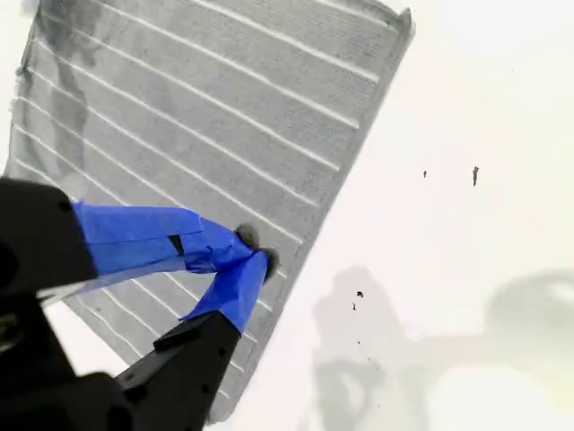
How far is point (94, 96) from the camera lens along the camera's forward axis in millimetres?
333

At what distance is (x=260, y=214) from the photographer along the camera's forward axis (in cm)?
26.0

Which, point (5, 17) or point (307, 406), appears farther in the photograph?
point (5, 17)

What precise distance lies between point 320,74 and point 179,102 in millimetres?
111

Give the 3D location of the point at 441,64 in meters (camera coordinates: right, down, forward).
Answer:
(0.075, -0.074, 0.201)

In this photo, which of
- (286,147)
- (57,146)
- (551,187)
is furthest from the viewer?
(57,146)

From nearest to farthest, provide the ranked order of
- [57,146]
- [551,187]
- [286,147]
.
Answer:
[551,187]
[286,147]
[57,146]

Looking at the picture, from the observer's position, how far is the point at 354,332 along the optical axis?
23.2cm

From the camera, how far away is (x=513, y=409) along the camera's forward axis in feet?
0.634

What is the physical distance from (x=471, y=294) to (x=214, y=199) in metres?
0.169

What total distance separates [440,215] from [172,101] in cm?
20.0

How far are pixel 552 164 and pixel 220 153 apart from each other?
0.189 meters

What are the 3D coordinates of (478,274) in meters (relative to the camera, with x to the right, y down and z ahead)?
(0.091, 0.029, 0.198)

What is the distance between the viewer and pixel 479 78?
193 mm

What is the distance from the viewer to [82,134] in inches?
13.52

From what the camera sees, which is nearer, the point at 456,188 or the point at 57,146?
the point at 456,188

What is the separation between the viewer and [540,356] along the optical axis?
0.612ft

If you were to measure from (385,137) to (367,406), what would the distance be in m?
0.150

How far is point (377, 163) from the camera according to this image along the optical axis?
220 mm

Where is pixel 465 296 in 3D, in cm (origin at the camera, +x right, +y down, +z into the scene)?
(8.6, 4.0, 20.1)

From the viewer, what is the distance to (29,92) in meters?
0.379

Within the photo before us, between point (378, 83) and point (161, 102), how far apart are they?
163 mm
